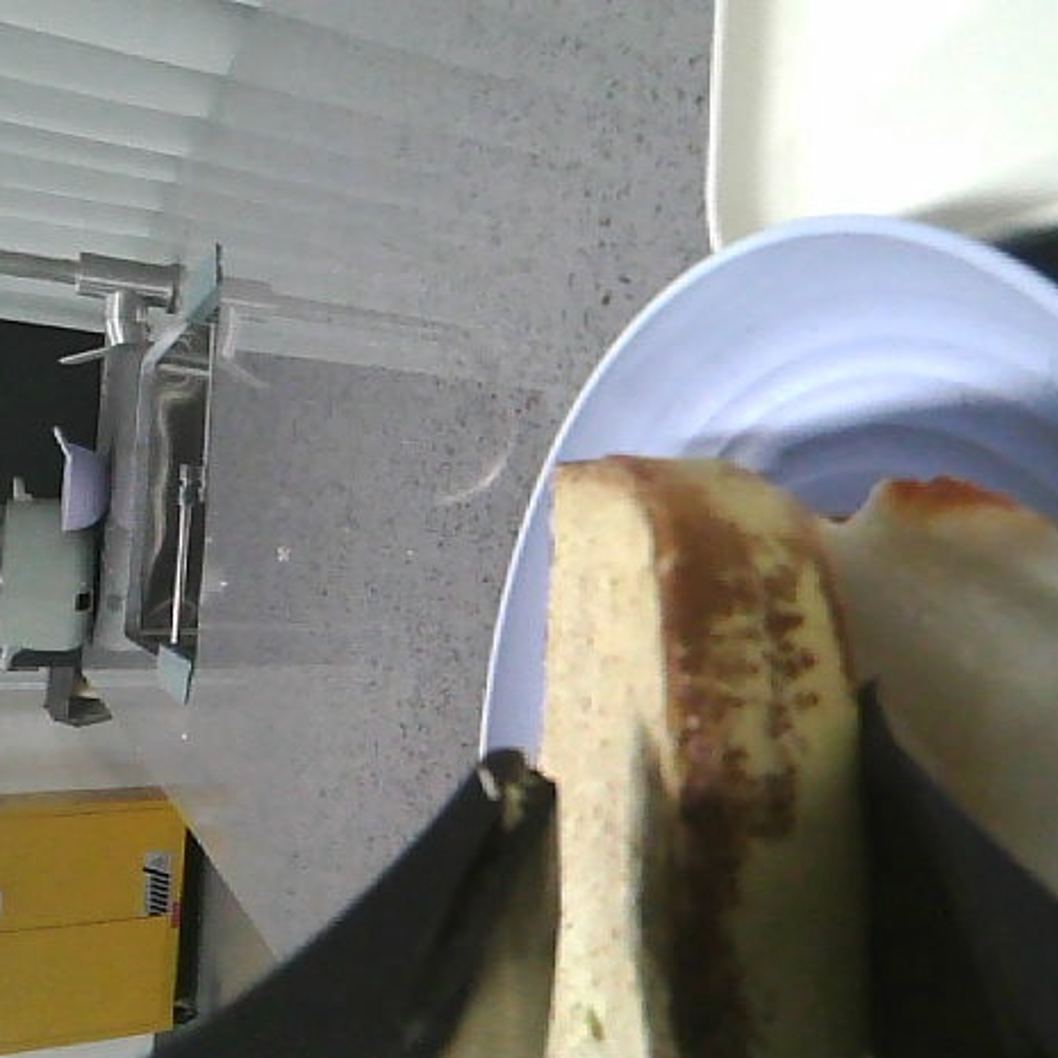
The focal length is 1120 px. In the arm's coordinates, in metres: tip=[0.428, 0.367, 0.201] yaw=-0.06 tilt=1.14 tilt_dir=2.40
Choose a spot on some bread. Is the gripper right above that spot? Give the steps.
Bread: pixel (701, 711)
Where the gripper would land: (694, 827)
Error right in the picture ≈ 0.015 m
Error up in the picture ≈ 0.010 m
Picture right, in the arm's axes = (cos(yaw), sin(yaw)) = (cos(-0.06), sin(-0.06)) = (0.998, -0.060)
Picture up, in the arm's axes = (-sin(yaw), cos(yaw)) = (0.060, 0.998)
Move = error right × picture right + error up × picture up = 0.015 × (0.998, -0.060) + 0.010 × (0.060, 0.998) = (0.016, 0.009) m
Goal = tip + move = (0.428, 0.367) + (0.016, 0.009) = (0.444, 0.376) m
Distance to move = √(0.016² + 0.009²) = 0.018 m
Lined up (within 0.02 m)? 0.018 < 0.02, so yes
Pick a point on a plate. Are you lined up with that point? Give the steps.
Plate: pixel (842, 353)
Where the gripper would land: (694, 827)
Error right in the picture ≈ -0.042 m (measured parallel to the ground, though from here the point appears right of the landing spot)
Error up in the picture ≈ 0.080 m
Picture right, in the arm's axes = (cos(yaw), sin(yaw)) = (cos(-0.06), sin(-0.06)) = (0.998, -0.060)
Picture up, in the arm's axes = (-sin(yaw), cos(yaw)) = (0.060, 0.998)
Move = error right × picture right + error up × picture up = -0.042 × (0.998, -0.060) + 0.080 × (0.060, 0.998) = (-0.037, 0.082) m
Goal = tip + move = (0.428, 0.367) + (-0.037, 0.082) = (0.391, 0.449) m
Distance to move = √((-0.037)² + 0.082²) = 0.090 m
Lined up (within 0.02 m)? 0.090 ≥ 0.02, so no
